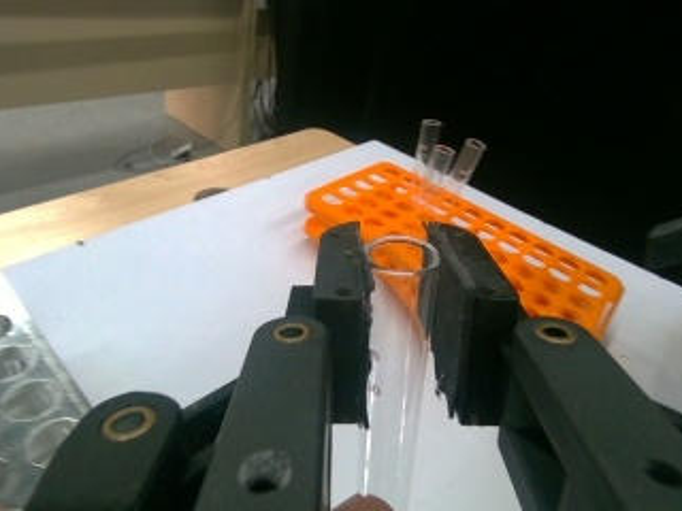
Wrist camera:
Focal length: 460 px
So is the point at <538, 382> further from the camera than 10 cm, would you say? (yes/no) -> no
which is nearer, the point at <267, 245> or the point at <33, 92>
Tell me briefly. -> The point at <267, 245> is closest.
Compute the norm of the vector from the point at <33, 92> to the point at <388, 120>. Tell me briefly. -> 102.8 cm or so.
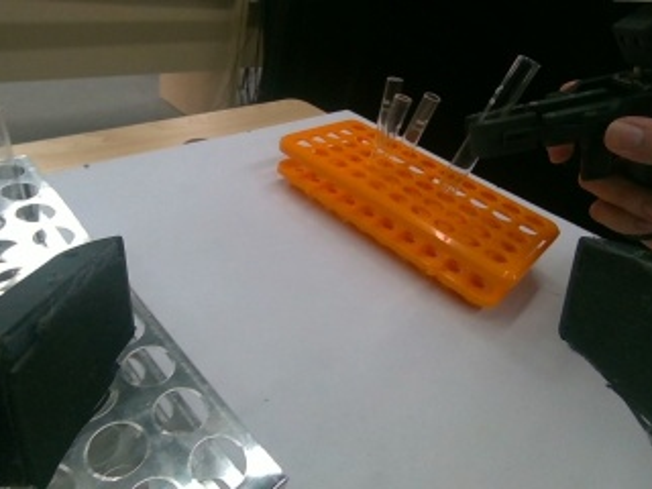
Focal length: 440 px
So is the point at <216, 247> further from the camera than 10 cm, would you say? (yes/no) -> yes
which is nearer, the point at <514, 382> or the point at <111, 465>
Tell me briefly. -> The point at <111, 465> is closest.
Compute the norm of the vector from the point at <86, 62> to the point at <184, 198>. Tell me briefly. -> 136.1 cm or so.
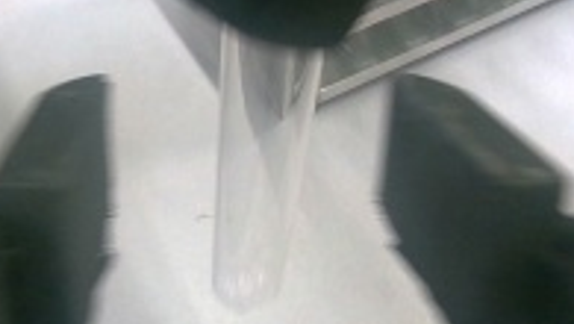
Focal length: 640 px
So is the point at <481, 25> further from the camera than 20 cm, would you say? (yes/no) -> yes
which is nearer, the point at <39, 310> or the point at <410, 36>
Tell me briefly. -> The point at <39, 310> is closest.
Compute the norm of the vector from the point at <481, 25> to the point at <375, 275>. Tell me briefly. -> 11.7 cm or so.
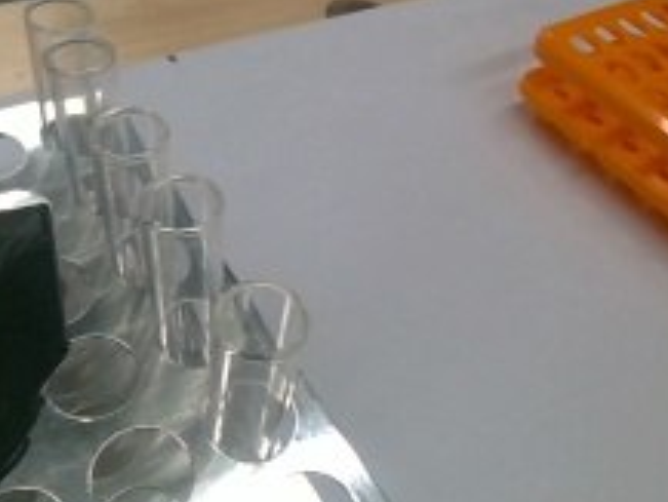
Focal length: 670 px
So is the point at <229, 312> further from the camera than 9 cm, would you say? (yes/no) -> yes
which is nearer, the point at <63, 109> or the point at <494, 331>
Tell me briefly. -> The point at <63, 109> is closest.
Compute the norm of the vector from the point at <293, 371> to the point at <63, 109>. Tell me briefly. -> 8.0 cm or so.
